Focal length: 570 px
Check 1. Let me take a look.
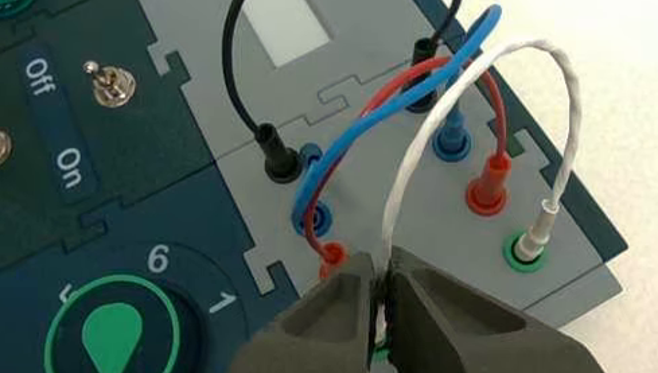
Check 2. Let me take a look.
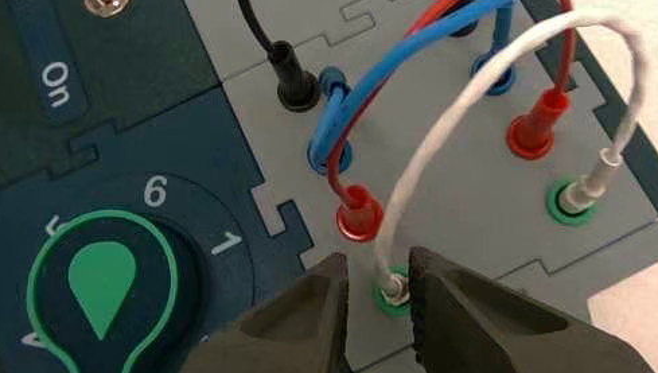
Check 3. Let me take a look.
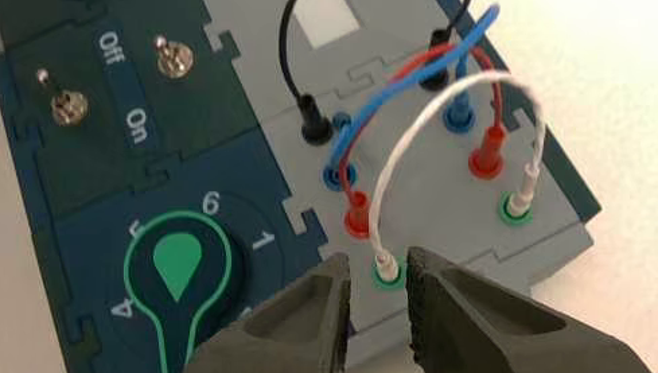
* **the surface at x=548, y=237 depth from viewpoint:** 8.7 inches.
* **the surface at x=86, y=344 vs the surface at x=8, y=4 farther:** The surface at x=8, y=4.
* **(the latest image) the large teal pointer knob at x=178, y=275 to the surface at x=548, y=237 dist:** 5.6 inches.
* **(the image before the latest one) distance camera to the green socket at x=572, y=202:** 6.2 inches.
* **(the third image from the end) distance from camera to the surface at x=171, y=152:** 8.5 inches.
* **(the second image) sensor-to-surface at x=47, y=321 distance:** 6.1 inches.
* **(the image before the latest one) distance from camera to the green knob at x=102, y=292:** 6.0 inches.
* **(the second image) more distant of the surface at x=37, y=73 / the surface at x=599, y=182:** The surface at x=37, y=73.
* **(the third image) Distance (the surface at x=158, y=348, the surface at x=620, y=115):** 10.9 inches.
